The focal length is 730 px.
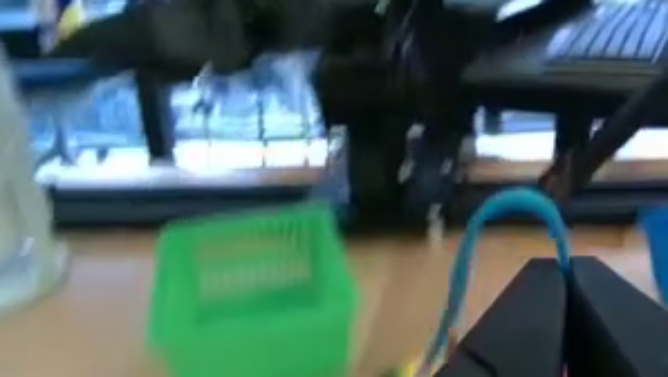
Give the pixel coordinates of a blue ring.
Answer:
(514, 230)

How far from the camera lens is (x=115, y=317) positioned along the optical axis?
54.9 cm

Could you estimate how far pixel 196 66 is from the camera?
44.1 cm

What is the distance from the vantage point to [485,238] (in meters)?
0.593

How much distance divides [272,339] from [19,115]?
0.889 ft

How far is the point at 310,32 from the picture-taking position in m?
0.418

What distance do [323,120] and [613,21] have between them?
59.7cm

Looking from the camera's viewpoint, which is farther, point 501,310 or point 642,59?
point 642,59

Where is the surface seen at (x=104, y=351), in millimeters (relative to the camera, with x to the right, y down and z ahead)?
(-143, 104, 510)

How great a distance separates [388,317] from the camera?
0.502m

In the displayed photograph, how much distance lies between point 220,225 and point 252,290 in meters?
0.053

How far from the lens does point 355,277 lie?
1.832 feet

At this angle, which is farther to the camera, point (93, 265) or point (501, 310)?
point (93, 265)

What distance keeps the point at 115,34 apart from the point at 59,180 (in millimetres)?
411

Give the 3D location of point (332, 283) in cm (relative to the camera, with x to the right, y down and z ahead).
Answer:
(0.1, 5.9, 46.6)

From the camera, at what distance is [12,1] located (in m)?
3.112

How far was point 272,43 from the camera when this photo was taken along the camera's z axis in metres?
0.429

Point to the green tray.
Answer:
(252,304)

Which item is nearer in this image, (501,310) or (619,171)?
(501,310)
